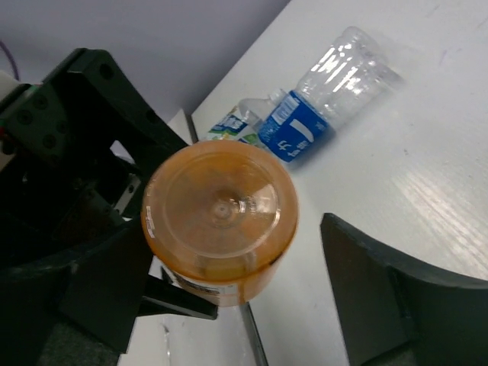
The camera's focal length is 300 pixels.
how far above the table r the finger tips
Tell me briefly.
The drop is 0.180 metres.

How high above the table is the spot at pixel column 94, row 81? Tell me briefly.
Its height is 0.257 metres.

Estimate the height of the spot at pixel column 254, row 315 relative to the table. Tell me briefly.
Its height is 0.000 metres.

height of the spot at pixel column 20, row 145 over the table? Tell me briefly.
Its height is 0.270 metres.

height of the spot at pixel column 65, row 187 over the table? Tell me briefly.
It's 0.244 metres up.

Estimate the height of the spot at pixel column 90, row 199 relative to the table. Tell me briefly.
It's 0.230 metres up.

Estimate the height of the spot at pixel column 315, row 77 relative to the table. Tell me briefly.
It's 0.015 metres up.

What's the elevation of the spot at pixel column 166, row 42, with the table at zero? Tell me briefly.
It's 0.122 metres up.

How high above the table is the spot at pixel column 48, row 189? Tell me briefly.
Its height is 0.250 metres.

